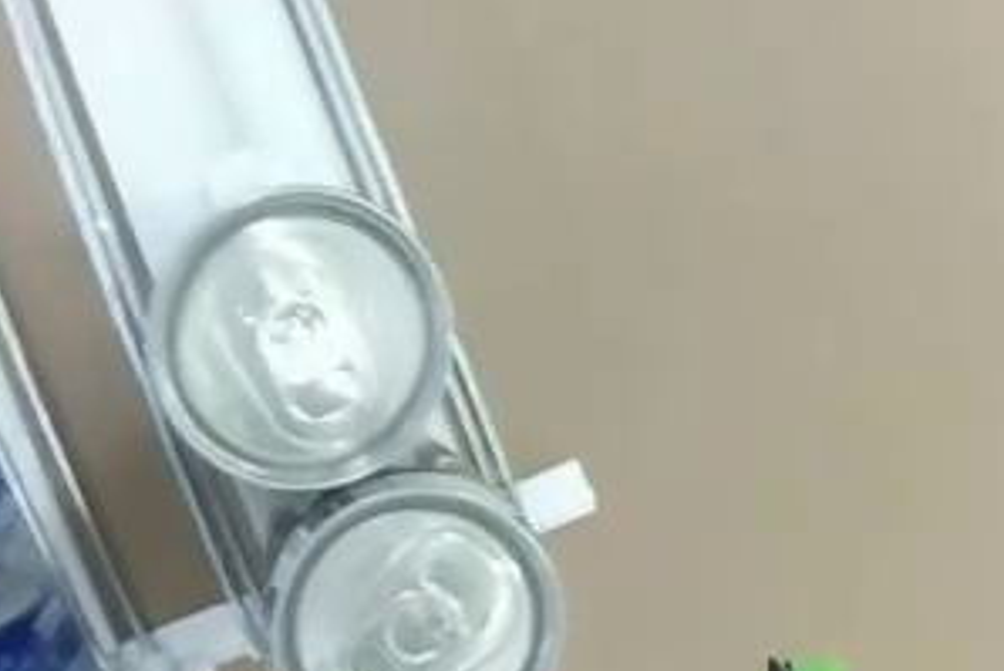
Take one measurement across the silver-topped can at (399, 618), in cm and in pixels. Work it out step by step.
Physical size ≈ 5.4 cm
Edge pixels: (271, 618), (564, 618)
Size in pixels = 564 − 271 = 293 px
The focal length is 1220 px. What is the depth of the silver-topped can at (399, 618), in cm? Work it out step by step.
Distance = focal length × physical size / size in pixels = 1220 × 5.4 / 293 = 22.5 cm
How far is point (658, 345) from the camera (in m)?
0.370
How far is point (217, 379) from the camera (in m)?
0.210
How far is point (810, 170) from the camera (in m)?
0.373
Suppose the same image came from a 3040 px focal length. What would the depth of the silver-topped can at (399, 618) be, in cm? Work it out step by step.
Distance = focal length × physical size / size in pixels = 3040 × 5.4 / 293 = 56.0 cm
